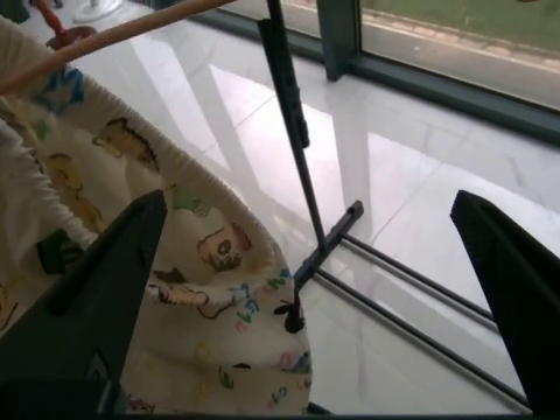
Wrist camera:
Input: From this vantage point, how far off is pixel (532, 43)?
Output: 1.11 meters
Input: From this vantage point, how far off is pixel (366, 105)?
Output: 1.51 meters
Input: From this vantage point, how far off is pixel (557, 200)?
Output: 1.12 meters
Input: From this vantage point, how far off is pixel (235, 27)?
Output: 1.95 meters
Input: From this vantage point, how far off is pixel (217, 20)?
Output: 2.04 meters
